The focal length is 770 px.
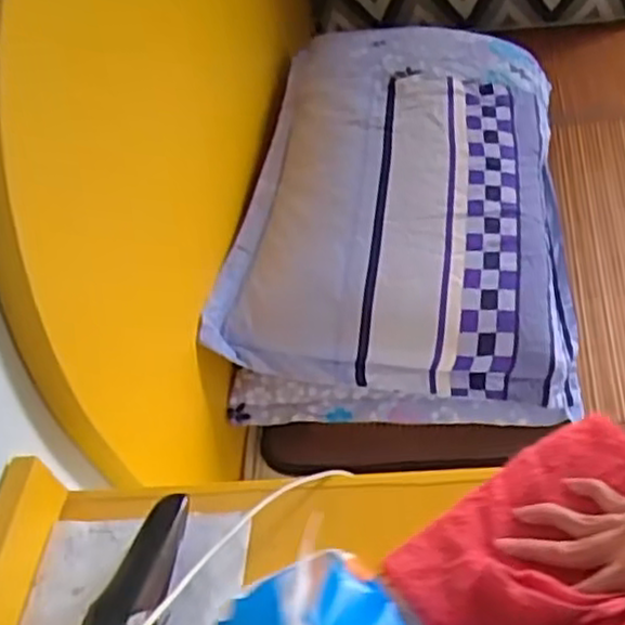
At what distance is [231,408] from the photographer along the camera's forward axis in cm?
96.1

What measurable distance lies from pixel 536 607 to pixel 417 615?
0.261ft

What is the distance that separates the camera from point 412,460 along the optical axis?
936 mm

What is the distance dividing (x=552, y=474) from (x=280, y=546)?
20.5 centimetres

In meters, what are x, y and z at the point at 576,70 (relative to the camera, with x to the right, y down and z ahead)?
(0.480, -0.439, 1.359)

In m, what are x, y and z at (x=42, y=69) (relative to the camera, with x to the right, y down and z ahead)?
(-0.452, -0.415, 1.465)

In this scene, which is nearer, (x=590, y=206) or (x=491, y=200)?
(x=491, y=200)

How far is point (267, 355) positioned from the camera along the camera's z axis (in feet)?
2.985

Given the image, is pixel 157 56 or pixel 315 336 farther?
pixel 157 56

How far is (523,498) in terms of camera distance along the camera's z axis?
512 millimetres

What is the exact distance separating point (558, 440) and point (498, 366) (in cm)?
33.8

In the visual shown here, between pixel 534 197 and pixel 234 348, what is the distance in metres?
0.430

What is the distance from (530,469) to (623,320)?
1.754ft

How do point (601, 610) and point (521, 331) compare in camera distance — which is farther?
point (521, 331)

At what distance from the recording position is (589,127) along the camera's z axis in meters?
1.279

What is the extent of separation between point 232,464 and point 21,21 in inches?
33.78

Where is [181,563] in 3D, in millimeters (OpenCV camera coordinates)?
(-90, 179, 562)

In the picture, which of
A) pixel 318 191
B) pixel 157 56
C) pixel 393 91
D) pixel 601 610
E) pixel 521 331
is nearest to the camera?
pixel 601 610

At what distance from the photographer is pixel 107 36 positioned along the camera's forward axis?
1464 mm

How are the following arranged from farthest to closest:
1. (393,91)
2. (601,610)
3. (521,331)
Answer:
(393,91)
(521,331)
(601,610)

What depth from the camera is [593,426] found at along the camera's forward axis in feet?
1.741

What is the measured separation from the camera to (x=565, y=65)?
4.490ft

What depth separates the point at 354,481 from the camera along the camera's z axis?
57.0 centimetres
